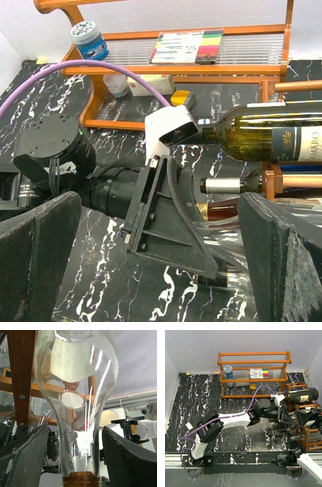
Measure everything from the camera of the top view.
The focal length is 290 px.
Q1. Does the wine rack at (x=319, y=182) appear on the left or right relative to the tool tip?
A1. Right

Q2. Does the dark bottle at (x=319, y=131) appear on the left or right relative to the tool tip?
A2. Right

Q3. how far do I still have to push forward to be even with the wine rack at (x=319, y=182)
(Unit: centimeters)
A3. 10.1 cm

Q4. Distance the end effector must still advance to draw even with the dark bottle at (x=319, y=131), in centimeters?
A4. 15.4 cm

